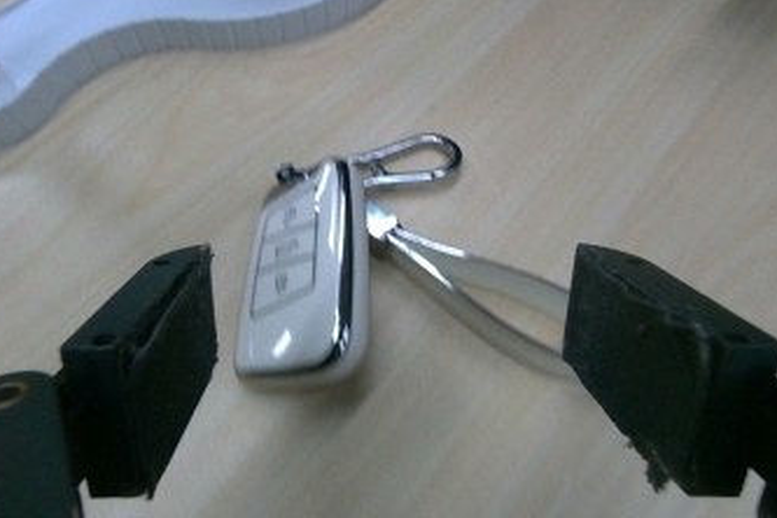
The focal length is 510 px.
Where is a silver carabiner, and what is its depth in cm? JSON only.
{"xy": [435, 141], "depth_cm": 19.0}
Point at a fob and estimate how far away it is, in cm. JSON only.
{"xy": [304, 309], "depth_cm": 13.6}
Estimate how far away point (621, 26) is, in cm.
22.1
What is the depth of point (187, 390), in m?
0.08
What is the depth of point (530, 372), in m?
0.15
